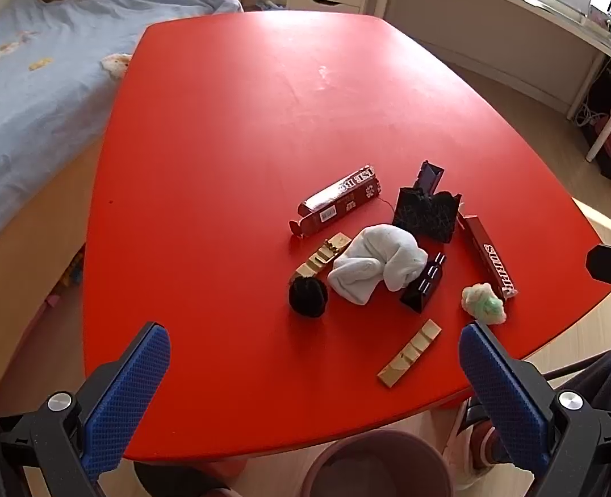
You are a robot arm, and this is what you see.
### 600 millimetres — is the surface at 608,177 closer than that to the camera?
Nope.

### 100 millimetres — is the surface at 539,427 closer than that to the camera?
Yep.

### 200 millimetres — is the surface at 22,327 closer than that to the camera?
Nope.

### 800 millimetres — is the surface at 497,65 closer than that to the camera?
Nope.

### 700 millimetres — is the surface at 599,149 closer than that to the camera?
Nope.

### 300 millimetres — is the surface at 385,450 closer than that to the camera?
Nope.

